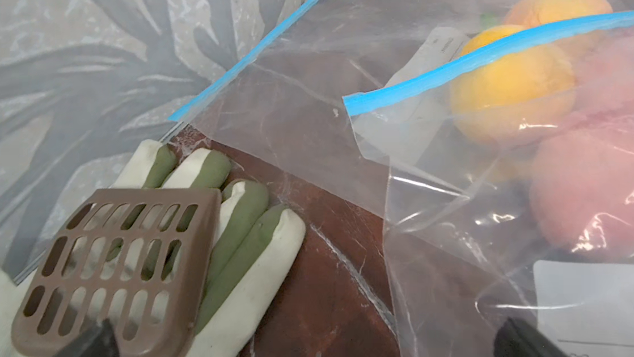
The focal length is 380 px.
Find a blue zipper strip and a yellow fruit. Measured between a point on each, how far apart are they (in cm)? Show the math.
Blue zipper strip: pixel (216, 86), depth ≈ 33.4 cm
Yellow fruit: pixel (511, 98), depth ≈ 22.6 cm
Gap across the image ≈ 20.1 cm
Depth gap = 33.4 − 22.6 = 10.8 cm
Straight-line distance = √(gap across the image² + depth gap²) = √(20.1² + 10.8²) = 22.8 cm
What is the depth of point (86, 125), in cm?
29.5
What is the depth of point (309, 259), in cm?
22.7
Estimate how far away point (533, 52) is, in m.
0.23
